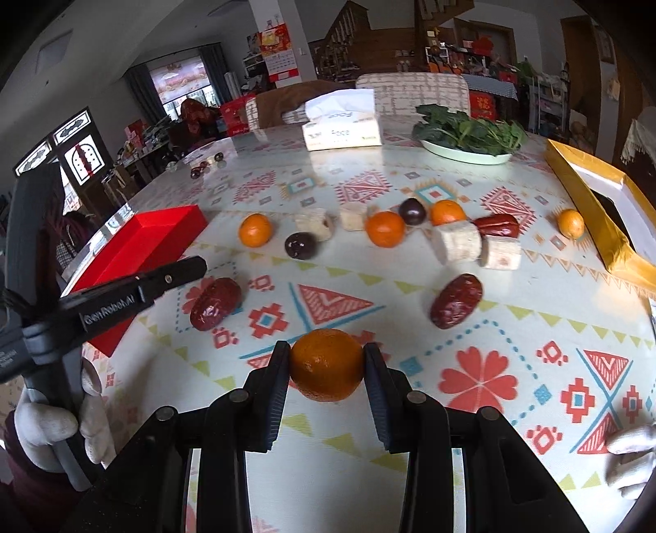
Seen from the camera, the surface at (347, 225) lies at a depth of 24.1 centimeters.
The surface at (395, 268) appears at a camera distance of 20.3 centimeters.
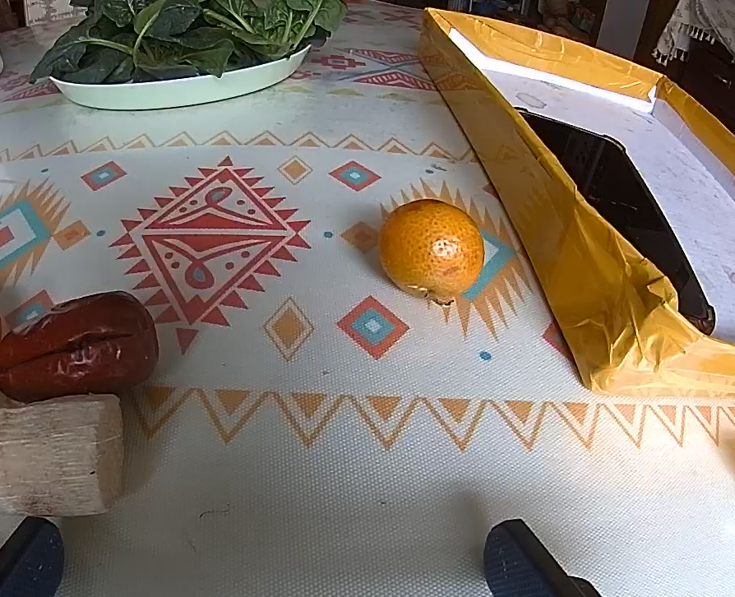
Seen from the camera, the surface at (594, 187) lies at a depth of 22.4 centimeters.
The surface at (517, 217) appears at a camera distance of 20.4 centimeters.
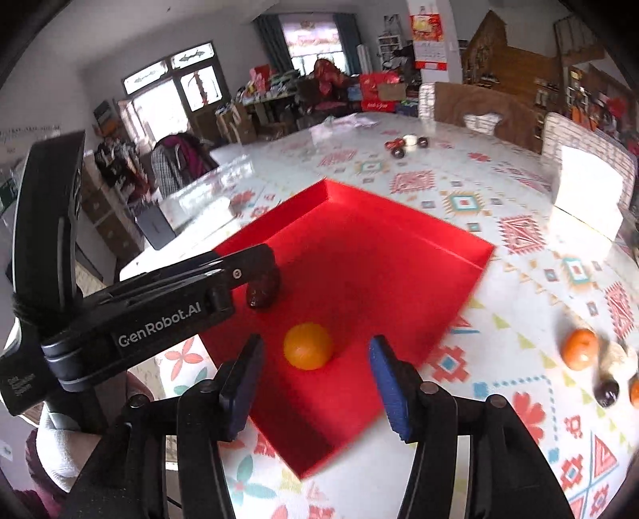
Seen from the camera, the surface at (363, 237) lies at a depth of 26.7 centimeters.
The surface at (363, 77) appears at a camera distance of 201.1 centimeters.
